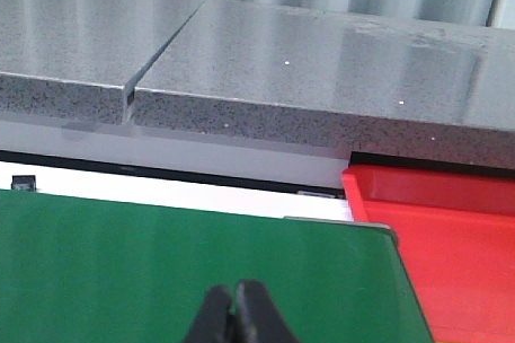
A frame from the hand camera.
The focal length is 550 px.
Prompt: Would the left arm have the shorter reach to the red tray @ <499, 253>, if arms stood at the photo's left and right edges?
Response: no

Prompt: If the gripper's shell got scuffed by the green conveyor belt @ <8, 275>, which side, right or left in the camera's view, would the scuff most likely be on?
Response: left

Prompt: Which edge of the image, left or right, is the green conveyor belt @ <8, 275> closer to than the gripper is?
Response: left

